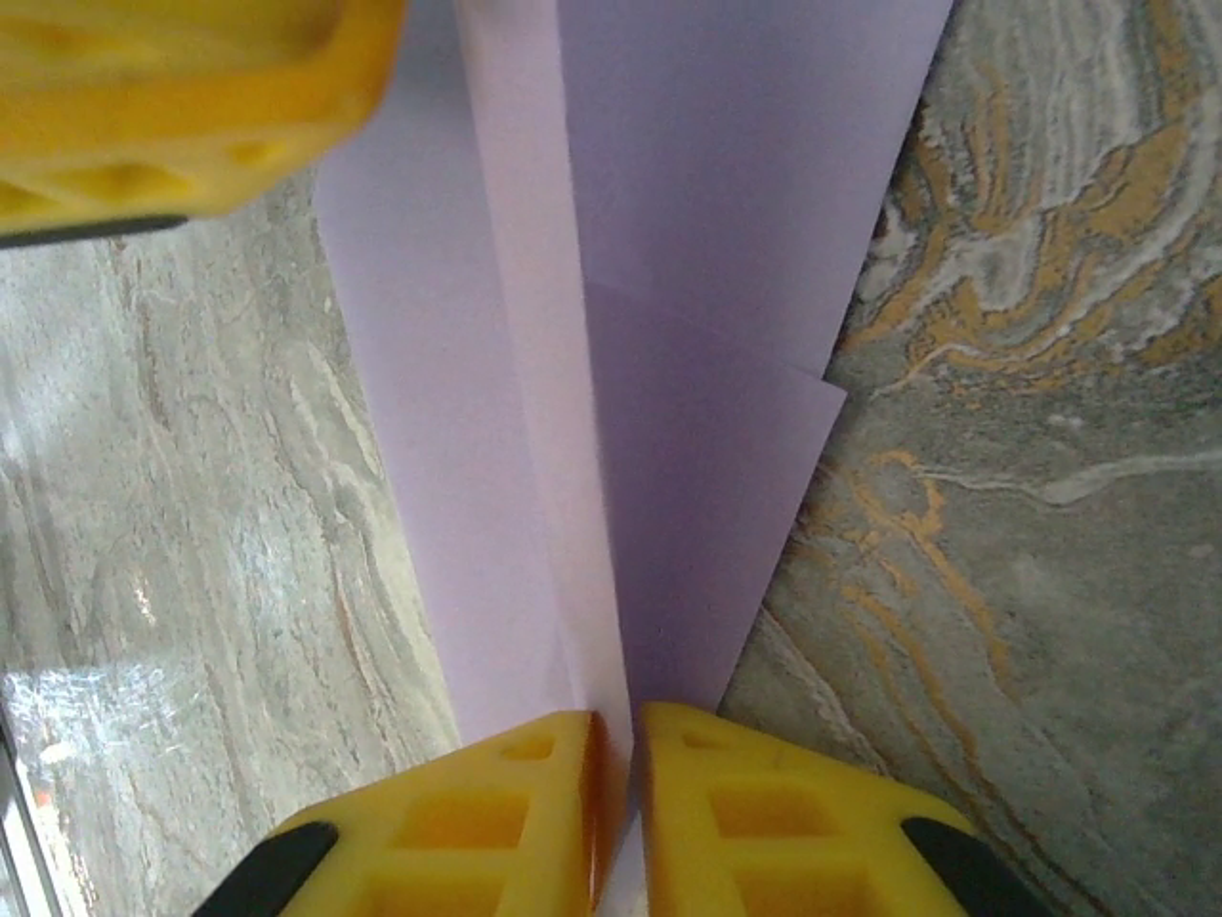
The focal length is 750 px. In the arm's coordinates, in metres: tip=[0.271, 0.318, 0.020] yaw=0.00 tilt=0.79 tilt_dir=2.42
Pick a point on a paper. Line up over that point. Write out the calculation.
Paper: at (669, 287)
Going straight down, the gripper lands at: (621, 741)
Gap right in the image ≈ 0.011 m
Gap up in the image ≈ 0.055 m
Image right, in the arm's axes = (cos(yaw), sin(yaw)) = (cos(0.00), sin(0.00)) = (1.000, 0.000)
Image up, in the arm's axes = (-sin(yaw), cos(yaw)) = (0.000, 1.000)
Move = gap right × image right + gap up × image up = 0.011 × (1.000, 0.000) + 0.055 × (0.000, 1.000) = (0.011, 0.055) m
Target = tip + move = (0.271, 0.318) + (0.011, 0.055) = (0.282, 0.373) m
Distance to move = √(0.011² + 0.055²) = 0.056 m
Already lined up (within 0.02 m)? 0.056 ≥ 0.02, so no
